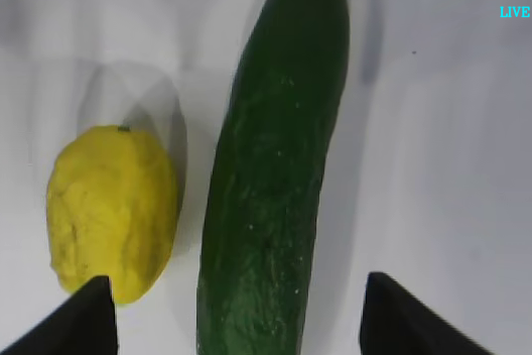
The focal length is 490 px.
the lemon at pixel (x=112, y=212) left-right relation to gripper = Left.
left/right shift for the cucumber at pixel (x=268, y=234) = 0.012 m right.
